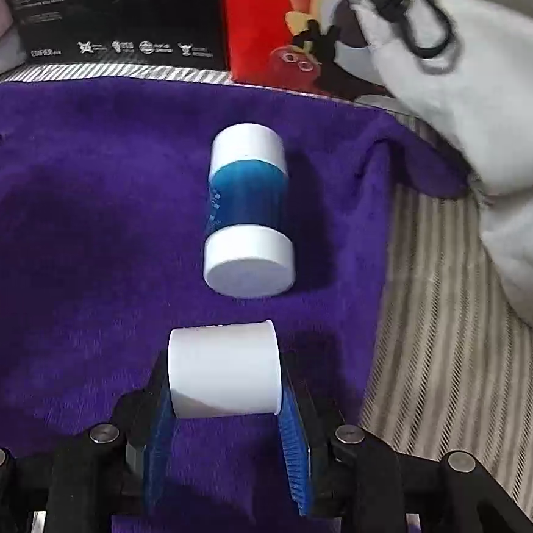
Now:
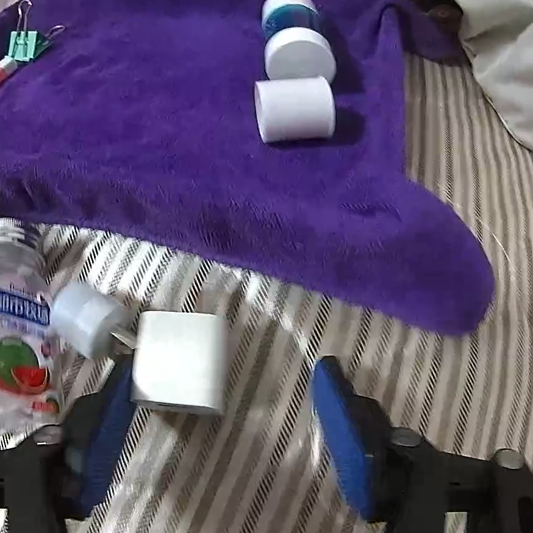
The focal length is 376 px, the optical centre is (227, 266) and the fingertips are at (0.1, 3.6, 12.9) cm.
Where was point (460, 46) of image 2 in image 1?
[469, 186]
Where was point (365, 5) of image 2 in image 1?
[349, 133]
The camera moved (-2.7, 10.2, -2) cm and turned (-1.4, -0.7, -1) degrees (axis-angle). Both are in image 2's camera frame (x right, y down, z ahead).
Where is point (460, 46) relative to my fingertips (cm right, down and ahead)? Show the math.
Match in image 1: (469, 186)
Lens distortion: too large to triangulate
Depth by eye ≈ 18.9 cm
Right of the camera ≈ 16.1 cm
Down from the camera ≈ -15.2 cm
Offset = (right, down, depth) − fingertips = (16.1, -15.2, 18.9) − (0.1, 3.6, 12.9) = (16.0, -18.8, 6.0) cm
Is that point where the fingertips would close? no
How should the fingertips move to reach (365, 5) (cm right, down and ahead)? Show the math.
Match in image 1: (349, 133)
Lens distortion: too large to triangulate
Depth by eye ≈ 19.1 cm
Right of the camera ≈ 9.1 cm
Down from the camera ≈ -17.1 cm
Offset = (right, down, depth) − fingertips = (9.1, -17.1, 19.1) − (0.1, 3.6, 12.9) = (9.0, -20.7, 6.2) cm
Is that point where the fingertips would close? no
